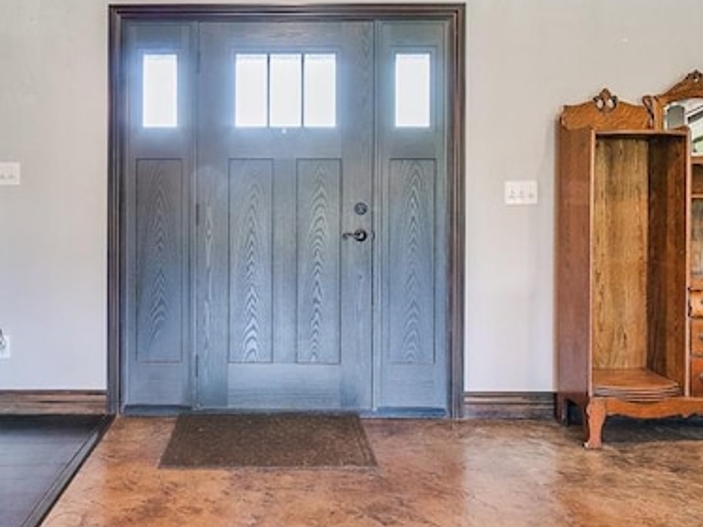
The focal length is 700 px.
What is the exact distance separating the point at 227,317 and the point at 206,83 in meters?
1.20

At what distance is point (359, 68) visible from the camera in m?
3.50

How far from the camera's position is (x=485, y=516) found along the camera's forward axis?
2.58 meters

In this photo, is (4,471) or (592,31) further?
(592,31)

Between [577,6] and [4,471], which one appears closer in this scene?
[4,471]

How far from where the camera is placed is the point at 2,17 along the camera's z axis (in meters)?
3.31

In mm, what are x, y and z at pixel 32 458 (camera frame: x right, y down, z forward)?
(-1370, 835, 2942)

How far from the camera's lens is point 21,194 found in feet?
11.1

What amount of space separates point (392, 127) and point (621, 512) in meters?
1.94

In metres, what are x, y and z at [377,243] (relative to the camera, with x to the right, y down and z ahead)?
(0.12, -0.11, 3.58)

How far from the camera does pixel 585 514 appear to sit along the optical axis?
2633 mm

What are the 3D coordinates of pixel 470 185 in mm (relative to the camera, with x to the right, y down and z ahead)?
(588, -401, 3583)

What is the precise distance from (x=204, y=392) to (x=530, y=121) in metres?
2.15

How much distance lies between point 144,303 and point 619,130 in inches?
95.1

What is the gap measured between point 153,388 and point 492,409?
1.73 m

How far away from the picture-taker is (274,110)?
349 cm

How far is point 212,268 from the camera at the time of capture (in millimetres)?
3537

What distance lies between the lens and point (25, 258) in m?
3.42

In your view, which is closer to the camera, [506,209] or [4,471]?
[4,471]

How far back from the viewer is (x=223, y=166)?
3.48 m

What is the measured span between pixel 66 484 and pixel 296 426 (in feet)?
3.70
